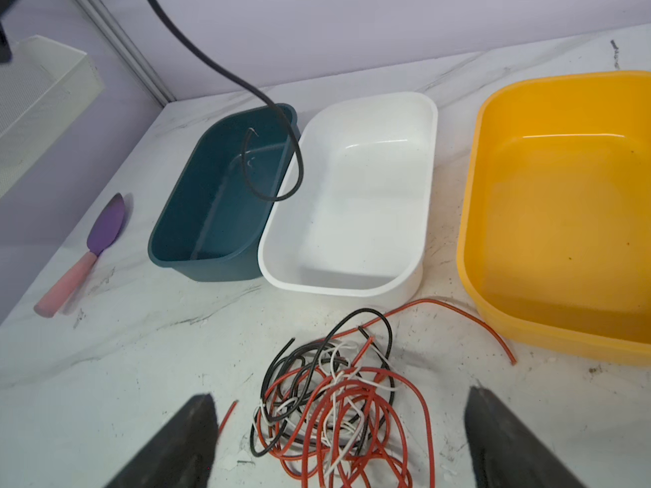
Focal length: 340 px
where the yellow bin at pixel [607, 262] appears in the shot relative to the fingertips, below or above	Above.
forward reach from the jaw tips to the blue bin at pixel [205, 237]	34.5 centimetres.
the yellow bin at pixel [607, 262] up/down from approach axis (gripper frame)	Down by 7.0 centimetres.
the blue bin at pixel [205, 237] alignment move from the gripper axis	Left by 17.9 centimetres, down by 14.7 centimetres.
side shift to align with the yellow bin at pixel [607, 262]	Right by 22.7 centimetres.
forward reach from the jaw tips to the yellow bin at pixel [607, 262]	16.8 centimetres.
